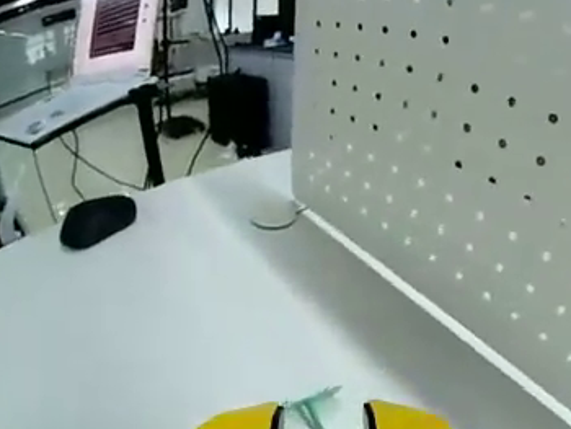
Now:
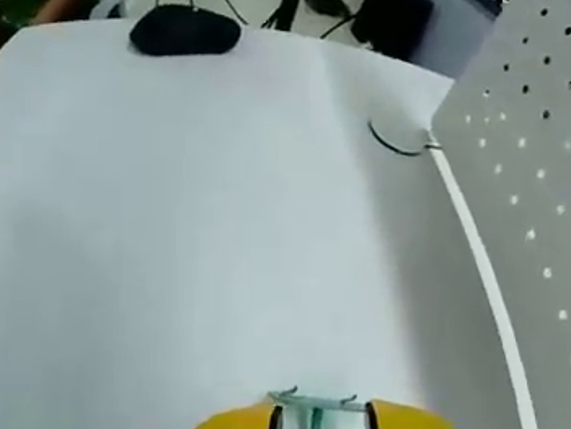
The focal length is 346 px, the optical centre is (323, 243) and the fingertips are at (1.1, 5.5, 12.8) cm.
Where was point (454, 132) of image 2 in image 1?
[310, 190]
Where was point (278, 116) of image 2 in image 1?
[191, 250]
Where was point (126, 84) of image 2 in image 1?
[75, 281]
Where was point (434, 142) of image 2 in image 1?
[301, 206]
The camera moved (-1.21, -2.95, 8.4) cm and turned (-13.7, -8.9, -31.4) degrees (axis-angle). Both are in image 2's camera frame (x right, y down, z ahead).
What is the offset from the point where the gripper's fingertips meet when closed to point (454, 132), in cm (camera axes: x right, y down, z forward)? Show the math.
Match in image 1: (310, 190)
Lens distortion: too large to triangulate
Depth by eye ≈ 24.6 cm
Right of the camera ≈ 10.2 cm
Down from the camera ≈ -8.6 cm
From the fingertips = (right, down, depth) - fingertips = (10.2, -8.6, 24.6) - (1.1, 5.5, 12.8) = (9.1, -14.1, 11.8) cm
Between the fingers? no
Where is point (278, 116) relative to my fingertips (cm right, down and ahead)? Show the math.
Match in image 1: (191, 250)
Lens distortion: small
Without the rotation = (191, 250) rotated by (13.7, 8.9, 31.4) degrees = (281, 115)
Shift in x = 281 - 278 = 3 px, too small to triangulate
Depth by eye ≈ 23.4 cm
Right of the camera ≈ -3.3 cm
Down from the camera ≈ -9.1 cm
From the fingertips = (right, down, depth) - fingertips = (-3.3, -9.1, 23.4) - (1.1, 5.5, 12.8) = (-4.4, -14.6, 10.6) cm
Between the fingers? no
